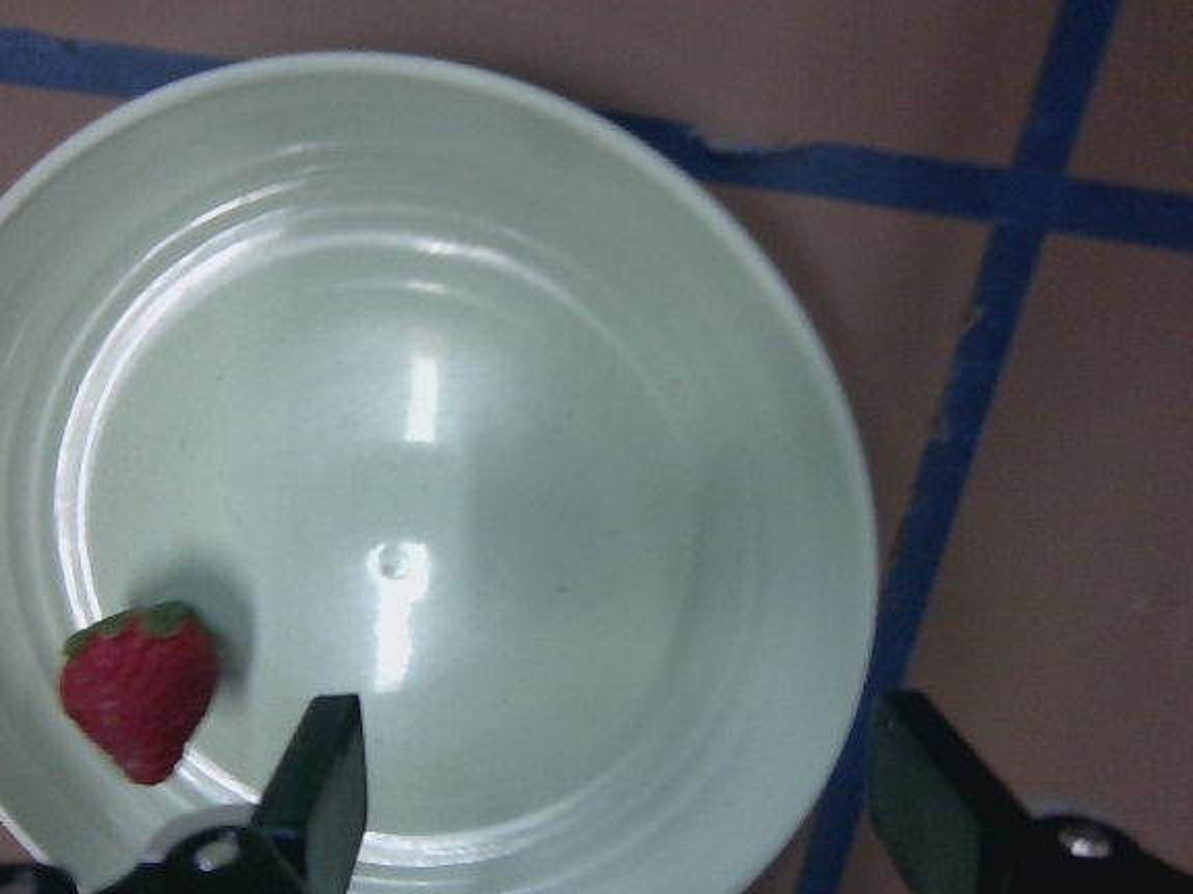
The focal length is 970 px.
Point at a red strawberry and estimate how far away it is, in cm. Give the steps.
Location: (141, 667)
Endpoints: (93, 626), (194, 727)
Span in pixels = sqrt((194 - 93)^2 + (727 - 626)^2) = 143 px
Real span ≈ 3.0 cm
Distance = focal length * real span / span in pixels = 970 * 3.0 / 143 = 20.3 cm
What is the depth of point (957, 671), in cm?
20.6
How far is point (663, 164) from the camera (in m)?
0.160
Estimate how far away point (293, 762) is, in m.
0.124
